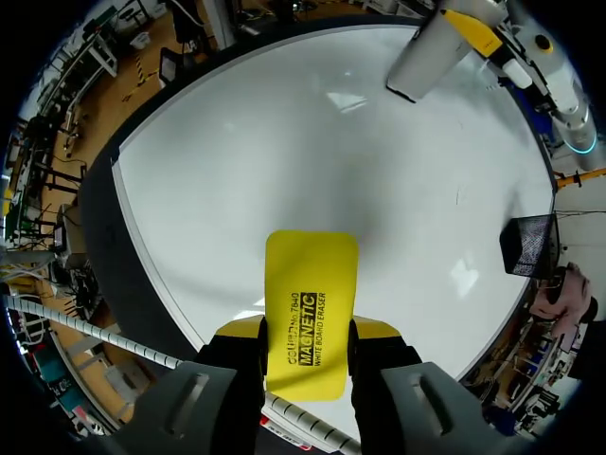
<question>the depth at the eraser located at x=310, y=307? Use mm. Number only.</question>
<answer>98</answer>
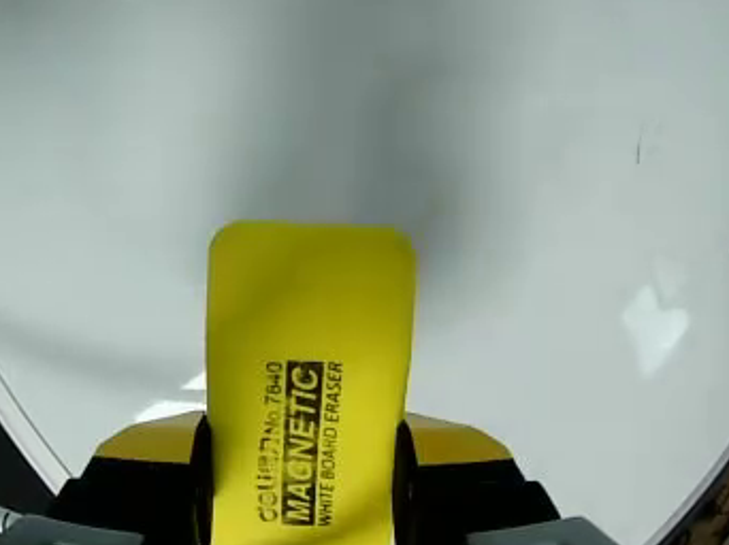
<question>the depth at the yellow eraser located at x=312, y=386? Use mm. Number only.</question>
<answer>93</answer>
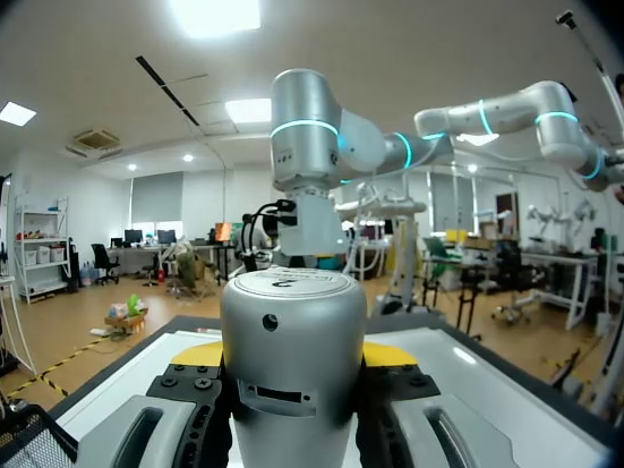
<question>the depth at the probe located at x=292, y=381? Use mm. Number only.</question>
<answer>63</answer>
